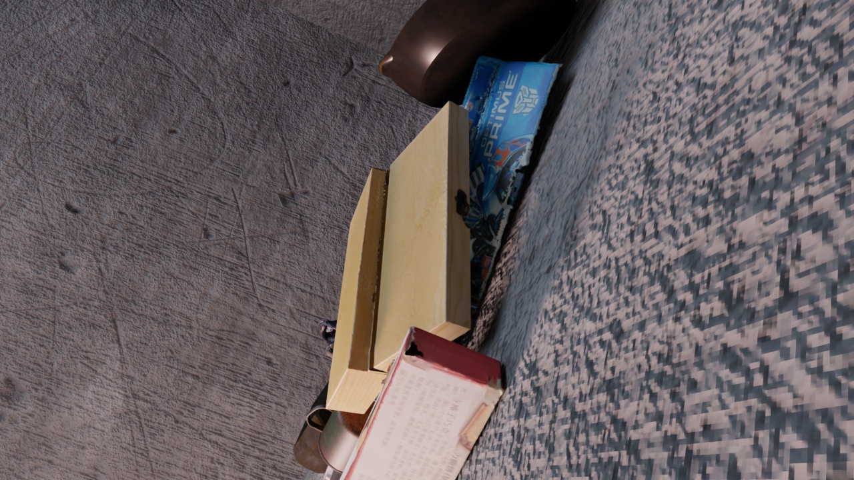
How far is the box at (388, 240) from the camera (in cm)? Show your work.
Edge pixels: (451, 103), (332, 410)
Real size ≈ 34.3 cm
Size in the image = √((451 - 332)² + (410 - 103)²) = 329 px
Focal length ≈ 610 px
Depth = focal length × real size / size in the image = 610 × 34.3 / 329 = 63.6 cm
